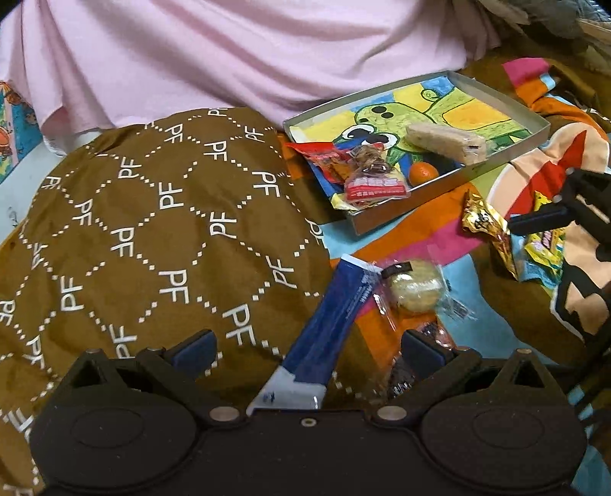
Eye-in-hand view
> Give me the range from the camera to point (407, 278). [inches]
9.1
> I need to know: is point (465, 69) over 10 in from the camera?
yep
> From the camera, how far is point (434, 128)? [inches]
11.5
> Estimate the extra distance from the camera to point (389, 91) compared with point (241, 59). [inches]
2.5
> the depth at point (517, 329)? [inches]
8.2
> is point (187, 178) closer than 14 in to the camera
yep
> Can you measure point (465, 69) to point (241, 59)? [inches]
17.4
